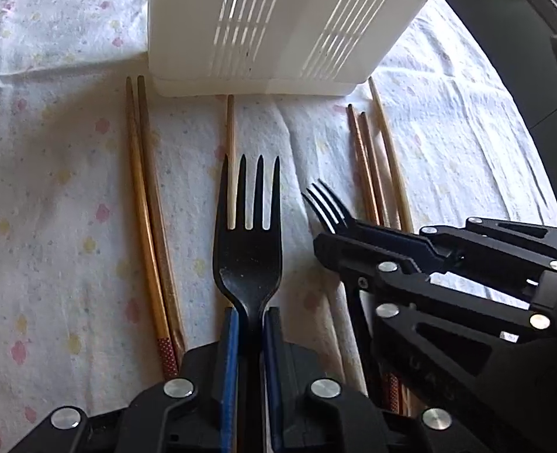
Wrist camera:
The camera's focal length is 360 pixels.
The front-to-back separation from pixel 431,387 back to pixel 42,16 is 10.0cm.
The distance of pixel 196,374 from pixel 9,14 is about 28.4cm.
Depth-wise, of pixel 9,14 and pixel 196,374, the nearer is pixel 196,374.
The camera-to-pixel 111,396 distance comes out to 13.4cm.
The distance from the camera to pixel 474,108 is 28.2cm.
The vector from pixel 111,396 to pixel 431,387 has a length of 12.9cm.
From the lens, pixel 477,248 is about 14.1cm away.
